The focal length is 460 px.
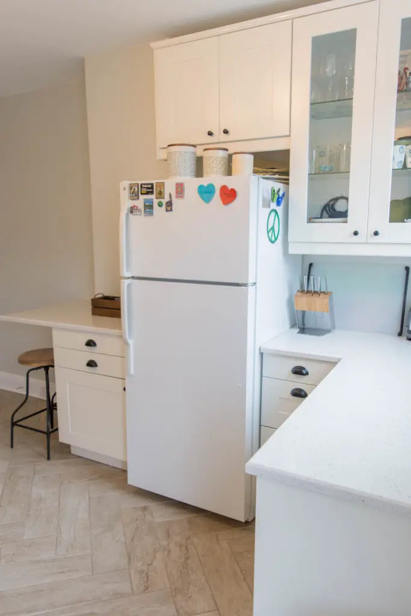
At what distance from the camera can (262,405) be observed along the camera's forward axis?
2209mm

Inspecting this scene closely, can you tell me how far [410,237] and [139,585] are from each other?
1868 mm

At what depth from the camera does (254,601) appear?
112cm

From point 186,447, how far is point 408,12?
2132mm

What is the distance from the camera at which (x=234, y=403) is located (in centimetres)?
210

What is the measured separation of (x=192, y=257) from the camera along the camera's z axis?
2.09 m

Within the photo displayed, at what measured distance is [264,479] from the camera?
1072 mm

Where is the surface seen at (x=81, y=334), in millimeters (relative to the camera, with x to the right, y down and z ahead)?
(-712, 154, 2639)

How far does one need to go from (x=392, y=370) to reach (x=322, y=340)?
1.70 feet

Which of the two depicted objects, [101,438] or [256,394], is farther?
[101,438]

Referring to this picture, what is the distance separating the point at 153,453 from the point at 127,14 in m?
2.27

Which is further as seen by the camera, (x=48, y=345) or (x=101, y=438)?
(x=48, y=345)

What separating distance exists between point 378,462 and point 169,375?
51.8 inches

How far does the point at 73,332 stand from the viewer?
2670mm

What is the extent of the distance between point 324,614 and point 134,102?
9.28 feet

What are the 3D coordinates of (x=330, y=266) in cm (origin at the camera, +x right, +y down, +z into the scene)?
(69, -23, 254)

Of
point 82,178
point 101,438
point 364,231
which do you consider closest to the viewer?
point 364,231

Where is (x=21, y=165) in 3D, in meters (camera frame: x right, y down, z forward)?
(-1.52, -1.18, 3.81)

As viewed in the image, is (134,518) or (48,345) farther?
(48,345)

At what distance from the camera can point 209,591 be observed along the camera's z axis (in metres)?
1.85

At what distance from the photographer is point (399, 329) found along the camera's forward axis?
238cm

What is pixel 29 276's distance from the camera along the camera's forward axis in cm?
393

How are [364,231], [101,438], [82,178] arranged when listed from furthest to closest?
[82,178] → [101,438] → [364,231]
